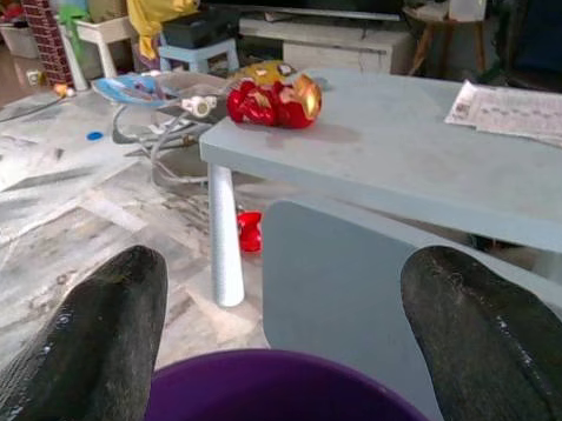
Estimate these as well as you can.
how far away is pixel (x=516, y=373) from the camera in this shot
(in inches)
2.6
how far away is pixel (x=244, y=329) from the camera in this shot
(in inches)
44.9
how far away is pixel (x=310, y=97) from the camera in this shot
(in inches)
36.5
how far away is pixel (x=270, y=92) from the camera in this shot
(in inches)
37.7
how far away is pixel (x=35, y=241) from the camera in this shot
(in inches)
57.1
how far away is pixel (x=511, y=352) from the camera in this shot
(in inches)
2.6
